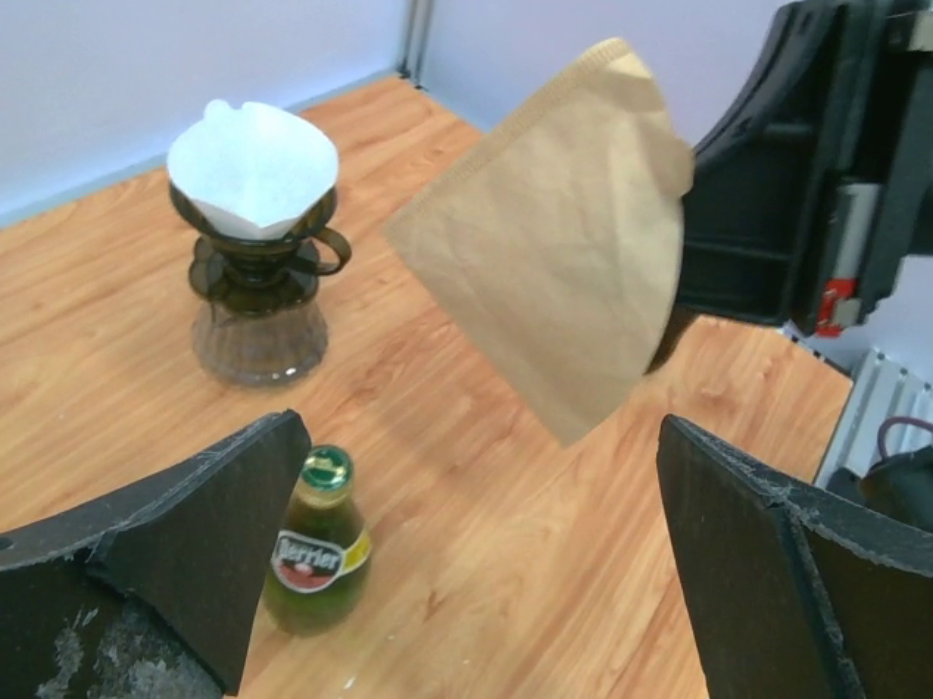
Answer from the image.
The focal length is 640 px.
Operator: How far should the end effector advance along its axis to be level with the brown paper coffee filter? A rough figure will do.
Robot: 92 millimeters.
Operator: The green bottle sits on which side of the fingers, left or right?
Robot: Left.
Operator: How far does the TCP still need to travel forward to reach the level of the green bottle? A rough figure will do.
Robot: 45 millimeters.
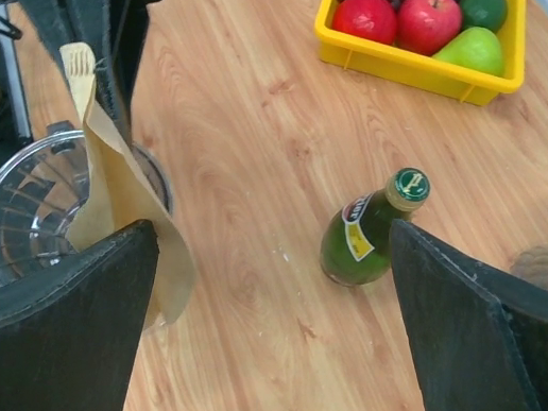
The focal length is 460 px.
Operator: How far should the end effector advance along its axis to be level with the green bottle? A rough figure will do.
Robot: 114 millimeters.
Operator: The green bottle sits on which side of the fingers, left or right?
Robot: Right.
